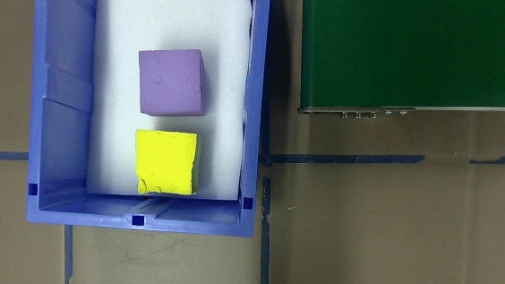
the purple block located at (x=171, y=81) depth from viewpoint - 411 mm
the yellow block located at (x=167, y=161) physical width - 61 mm
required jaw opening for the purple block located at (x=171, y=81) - 63 mm
